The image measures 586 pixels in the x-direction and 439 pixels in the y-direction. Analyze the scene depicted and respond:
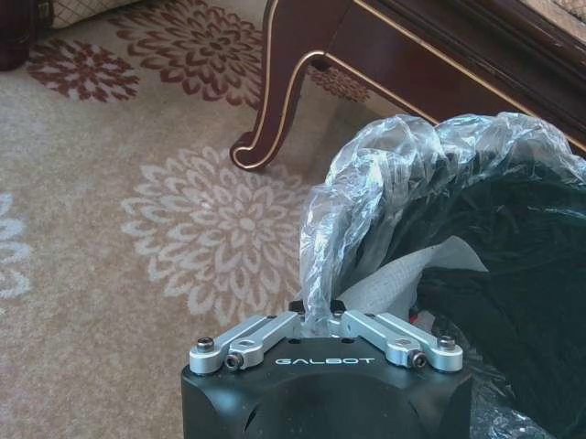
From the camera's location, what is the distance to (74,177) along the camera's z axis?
0.62 metres

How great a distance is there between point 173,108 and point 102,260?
1.414 ft

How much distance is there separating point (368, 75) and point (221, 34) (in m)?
0.74

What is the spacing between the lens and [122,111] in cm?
76.5

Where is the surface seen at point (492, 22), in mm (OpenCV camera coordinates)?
(269, -275, 488)

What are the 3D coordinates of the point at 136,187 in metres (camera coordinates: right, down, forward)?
(-0.291, -0.068, 0.664)

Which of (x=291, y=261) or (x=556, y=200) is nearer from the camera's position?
(x=556, y=200)

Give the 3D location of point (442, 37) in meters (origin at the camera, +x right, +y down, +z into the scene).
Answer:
(0.219, -0.276, 0.531)

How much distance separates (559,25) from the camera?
1.550ft

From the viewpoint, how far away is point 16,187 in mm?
570

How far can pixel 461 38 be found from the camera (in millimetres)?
522

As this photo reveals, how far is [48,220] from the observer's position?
0.56 m

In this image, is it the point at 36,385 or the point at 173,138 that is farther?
the point at 173,138

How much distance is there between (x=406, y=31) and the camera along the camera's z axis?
54.1 cm

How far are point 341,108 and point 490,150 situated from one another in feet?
3.37

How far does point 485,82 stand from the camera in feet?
1.81

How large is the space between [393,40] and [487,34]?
0.13 meters

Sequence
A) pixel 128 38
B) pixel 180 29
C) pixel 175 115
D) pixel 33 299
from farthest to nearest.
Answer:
1. pixel 180 29
2. pixel 128 38
3. pixel 175 115
4. pixel 33 299

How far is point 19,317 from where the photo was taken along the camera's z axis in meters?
0.47

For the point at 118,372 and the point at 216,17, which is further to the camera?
the point at 216,17

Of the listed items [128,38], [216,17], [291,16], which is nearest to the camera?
[291,16]

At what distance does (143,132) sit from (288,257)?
0.40 metres

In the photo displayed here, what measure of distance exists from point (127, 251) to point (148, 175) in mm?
177
